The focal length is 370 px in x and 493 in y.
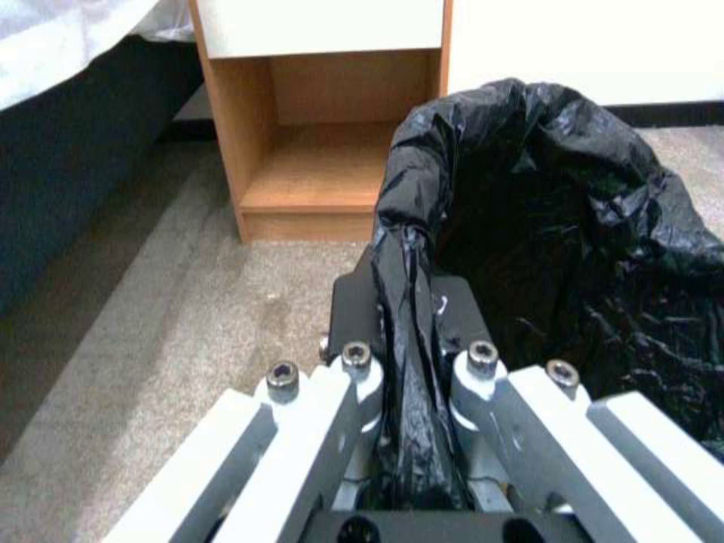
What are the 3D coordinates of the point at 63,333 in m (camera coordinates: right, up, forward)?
(-0.512, -0.083, 0.627)

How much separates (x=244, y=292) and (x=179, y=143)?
58.9 centimetres

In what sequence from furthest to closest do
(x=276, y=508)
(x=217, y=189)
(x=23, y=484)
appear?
(x=217, y=189)
(x=23, y=484)
(x=276, y=508)

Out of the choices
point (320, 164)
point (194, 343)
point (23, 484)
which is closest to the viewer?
point (23, 484)

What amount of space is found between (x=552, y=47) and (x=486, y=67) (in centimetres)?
15.9

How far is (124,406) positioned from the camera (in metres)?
0.535

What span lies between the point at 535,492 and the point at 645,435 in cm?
2.3

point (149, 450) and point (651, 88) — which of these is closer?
point (149, 450)

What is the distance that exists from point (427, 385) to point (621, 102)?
114.1cm

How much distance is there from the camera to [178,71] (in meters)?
0.686

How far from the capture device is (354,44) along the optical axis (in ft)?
1.824

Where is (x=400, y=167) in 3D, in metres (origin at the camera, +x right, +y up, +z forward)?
(0.015, 0.028, 0.136)

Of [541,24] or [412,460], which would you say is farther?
[541,24]

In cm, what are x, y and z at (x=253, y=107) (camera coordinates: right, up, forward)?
(-22.7, 25.9, 78.2)

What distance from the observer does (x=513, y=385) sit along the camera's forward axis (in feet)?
0.263

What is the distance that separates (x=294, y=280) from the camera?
68.9cm

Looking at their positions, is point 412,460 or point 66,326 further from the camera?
point 66,326

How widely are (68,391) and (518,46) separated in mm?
1066

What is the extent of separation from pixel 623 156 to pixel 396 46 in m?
0.441

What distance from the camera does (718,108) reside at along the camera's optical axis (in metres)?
0.939

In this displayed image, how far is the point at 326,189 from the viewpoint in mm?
741

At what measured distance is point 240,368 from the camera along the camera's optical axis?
1.871ft

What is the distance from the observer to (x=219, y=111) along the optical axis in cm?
63.3
